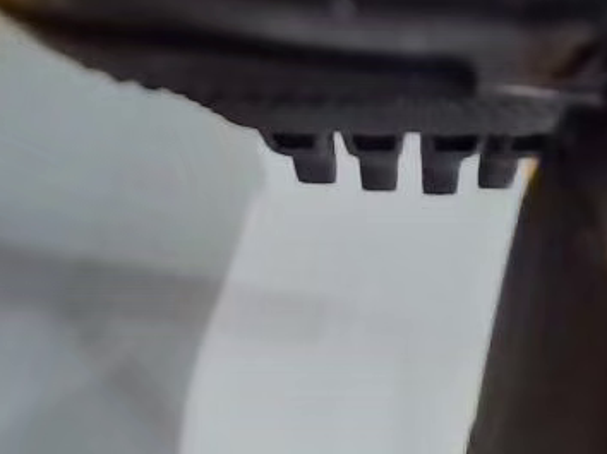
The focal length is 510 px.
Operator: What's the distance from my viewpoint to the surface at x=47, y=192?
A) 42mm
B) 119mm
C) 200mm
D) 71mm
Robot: C) 200mm
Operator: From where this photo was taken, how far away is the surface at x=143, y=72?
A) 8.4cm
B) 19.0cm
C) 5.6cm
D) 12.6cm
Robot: C) 5.6cm
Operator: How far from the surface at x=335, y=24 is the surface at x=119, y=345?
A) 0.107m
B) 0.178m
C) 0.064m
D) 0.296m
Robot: B) 0.178m
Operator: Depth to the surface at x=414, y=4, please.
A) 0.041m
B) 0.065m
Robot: A) 0.041m
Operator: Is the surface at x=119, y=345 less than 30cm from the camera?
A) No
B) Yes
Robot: B) Yes
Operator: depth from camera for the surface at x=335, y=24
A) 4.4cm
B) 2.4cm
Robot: A) 4.4cm
